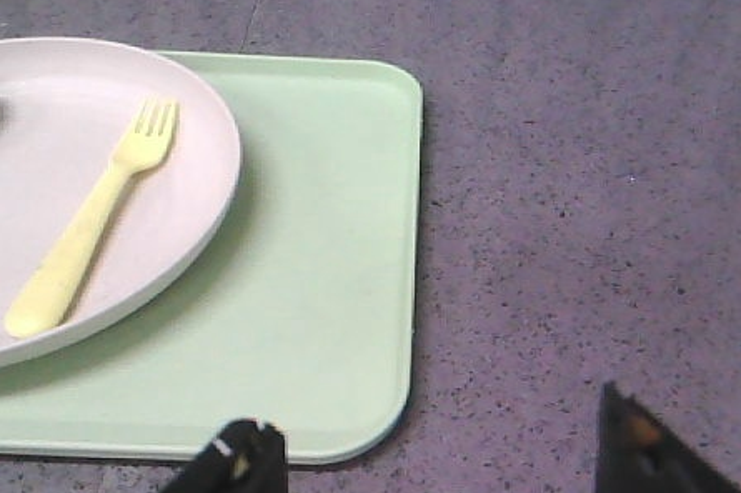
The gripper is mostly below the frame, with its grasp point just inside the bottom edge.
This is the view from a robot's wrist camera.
Measured left/right from the fingertips, the fork seen at (42, 303) sits 166 millimetres left.
Depth-wise, along the approach, the fork seen at (42, 303) lies in front of the fingers by 223 millimetres.
